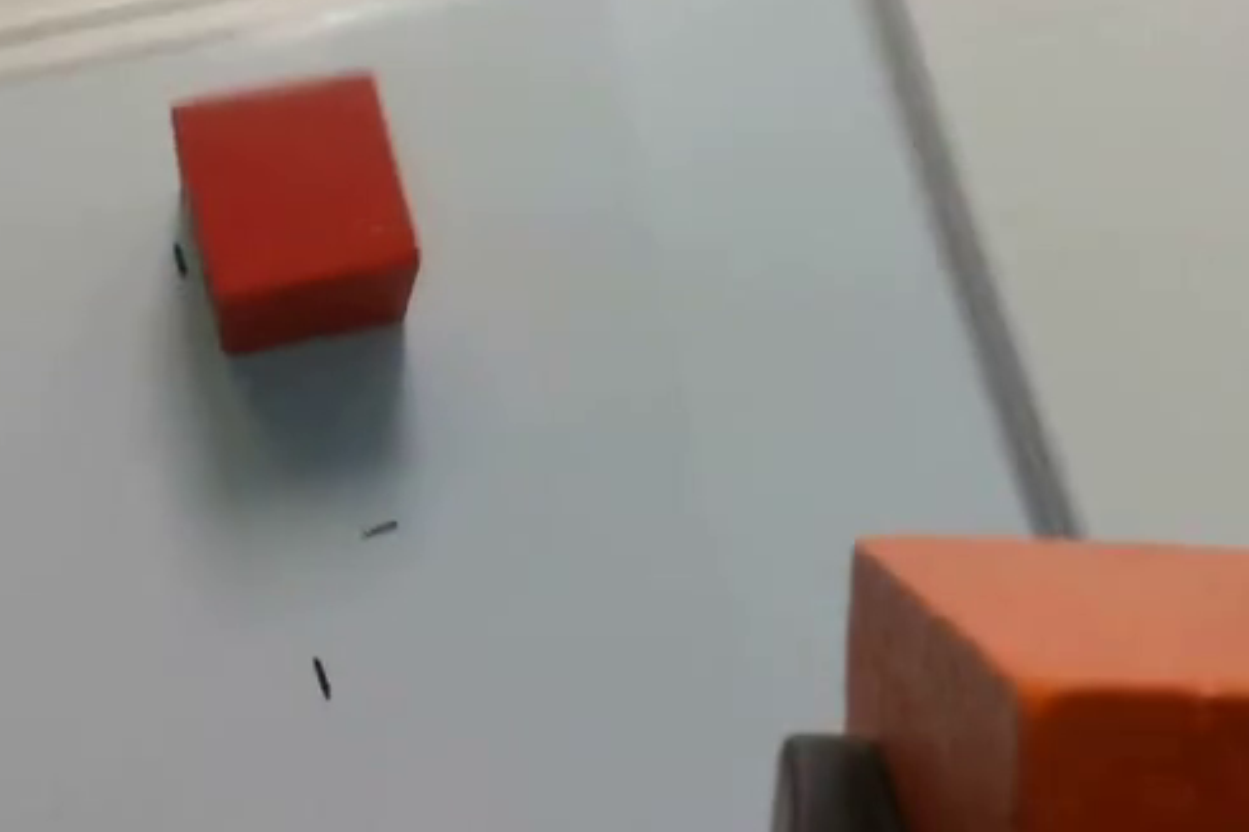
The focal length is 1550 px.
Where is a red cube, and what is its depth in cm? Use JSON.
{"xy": [291, 187], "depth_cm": 36.9}
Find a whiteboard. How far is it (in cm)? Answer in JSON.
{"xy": [688, 360], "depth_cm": 44.0}
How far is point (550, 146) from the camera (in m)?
0.441
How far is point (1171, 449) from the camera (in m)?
0.478
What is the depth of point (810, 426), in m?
0.446
